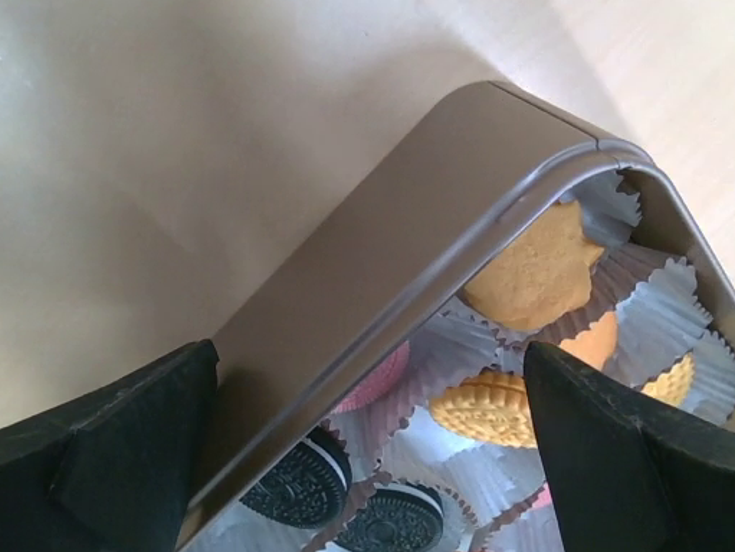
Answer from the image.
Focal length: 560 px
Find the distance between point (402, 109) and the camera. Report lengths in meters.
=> 0.15m.
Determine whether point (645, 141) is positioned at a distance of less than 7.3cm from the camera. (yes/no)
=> No.
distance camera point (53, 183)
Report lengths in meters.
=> 0.14m.
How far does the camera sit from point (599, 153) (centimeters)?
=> 11cm.
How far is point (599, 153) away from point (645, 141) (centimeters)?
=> 9cm.
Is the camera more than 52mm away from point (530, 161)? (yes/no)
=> Yes.
